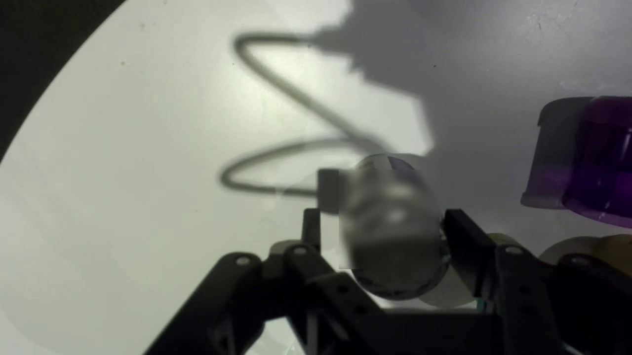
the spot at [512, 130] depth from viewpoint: 20.6 cm.
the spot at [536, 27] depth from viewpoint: 19.0 cm.
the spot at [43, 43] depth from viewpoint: 21.6 cm.
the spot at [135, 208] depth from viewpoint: 24.3 cm.
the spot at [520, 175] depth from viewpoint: 21.3 cm.
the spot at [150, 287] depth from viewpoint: 26.1 cm.
